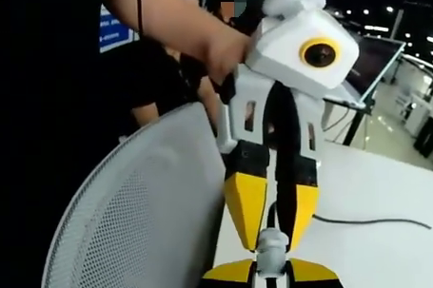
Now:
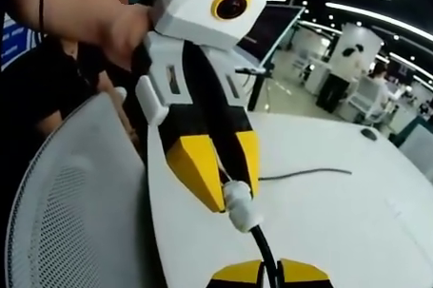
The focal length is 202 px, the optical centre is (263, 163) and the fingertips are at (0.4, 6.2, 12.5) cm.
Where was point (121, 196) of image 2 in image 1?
[198, 195]
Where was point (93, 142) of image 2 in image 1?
[181, 144]
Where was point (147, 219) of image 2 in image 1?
[217, 221]
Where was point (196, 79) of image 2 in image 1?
[275, 121]
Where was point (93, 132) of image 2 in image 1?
[182, 135]
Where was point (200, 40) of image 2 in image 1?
[289, 82]
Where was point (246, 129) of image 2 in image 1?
[309, 184]
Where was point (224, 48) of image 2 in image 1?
[312, 94]
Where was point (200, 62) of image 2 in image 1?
[285, 104]
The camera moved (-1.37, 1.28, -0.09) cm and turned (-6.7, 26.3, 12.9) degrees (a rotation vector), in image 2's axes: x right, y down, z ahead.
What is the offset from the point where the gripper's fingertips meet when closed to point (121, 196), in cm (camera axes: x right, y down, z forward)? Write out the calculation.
Match in image 1: (198, 195)
Lens distortion: too large to triangulate
Depth by eye ≈ 24.2 cm
Right of the camera ≈ -21.1 cm
Down from the camera ≈ 4.8 cm
Offset = (right, down, depth) - fingertips = (-21.1, 4.8, 24.2) - (0.4, 6.2, 12.5) = (-21.5, -1.4, 11.7) cm
Between the fingers? no
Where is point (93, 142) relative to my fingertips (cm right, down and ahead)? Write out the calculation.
Match in image 1: (181, 144)
Lens distortion: too large to triangulate
Depth by eye ≈ 19.8 cm
Right of the camera ≈ -22.8 cm
Down from the camera ≈ -2.9 cm
Offset = (right, down, depth) - fingertips = (-22.8, -2.9, 19.8) - (0.4, 6.2, 12.5) = (-23.2, -9.1, 7.3) cm
Between the fingers? no
